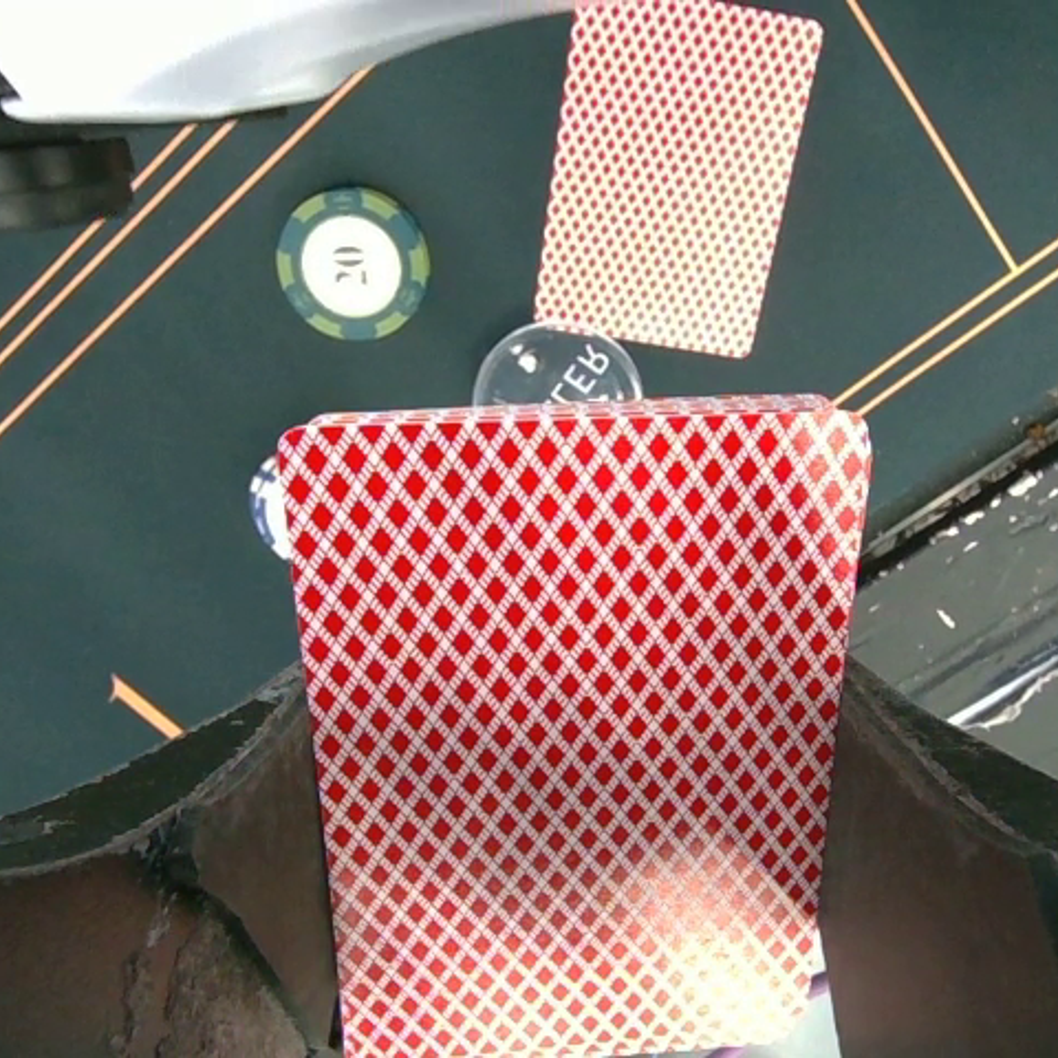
The real width of the chip at pixel <355, 254> is roughly 40 mm.
In this image, the depth of the chip at pixel <355, 254> is roughly 256 mm.
